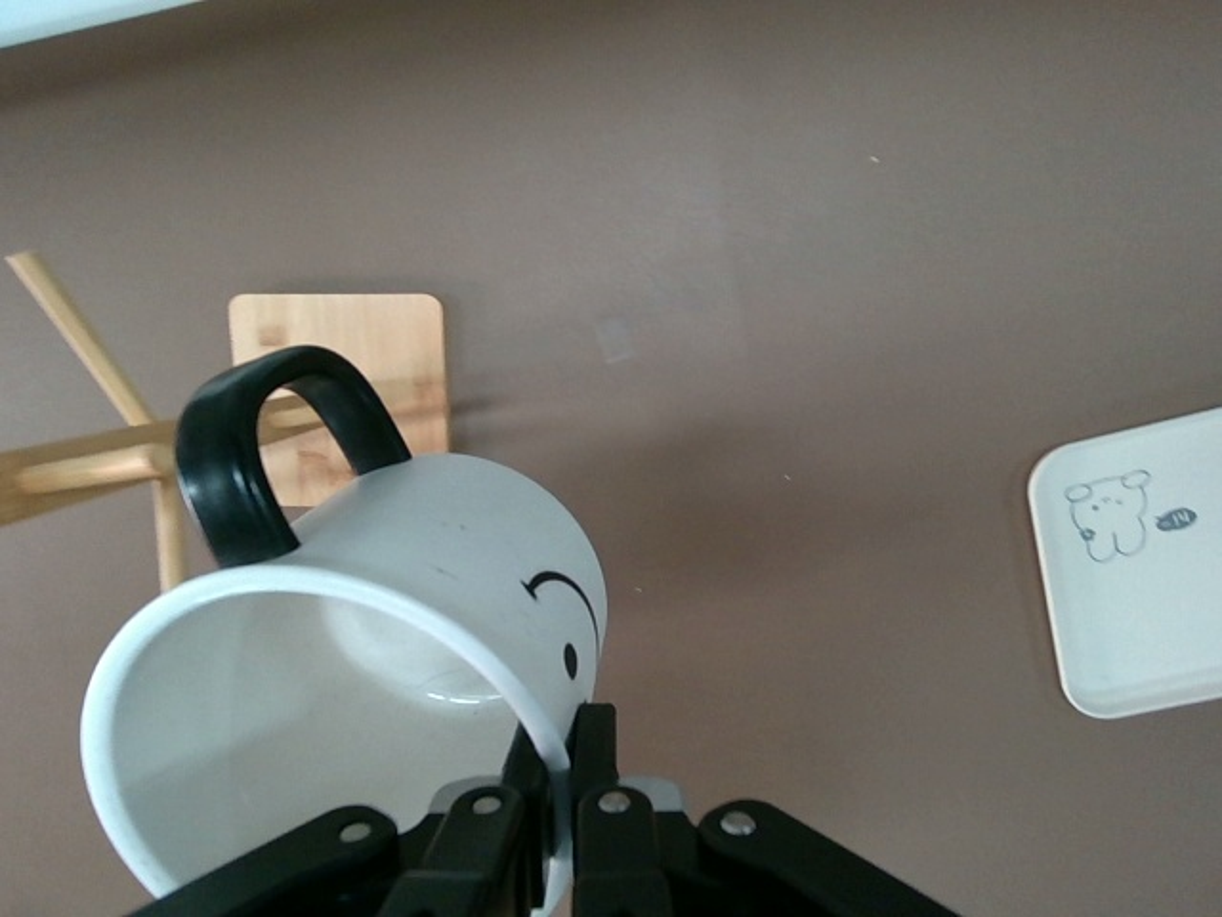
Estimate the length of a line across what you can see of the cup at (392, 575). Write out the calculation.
Actual size ≈ 10.3 cm
Opposite edges: (102, 655), (578, 525)
Size in pixels = √((578 - 102)² + (655 - 525)²) = 493 px
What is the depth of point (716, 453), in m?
0.552
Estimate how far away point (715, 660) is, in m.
0.583
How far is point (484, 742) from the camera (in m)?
0.211
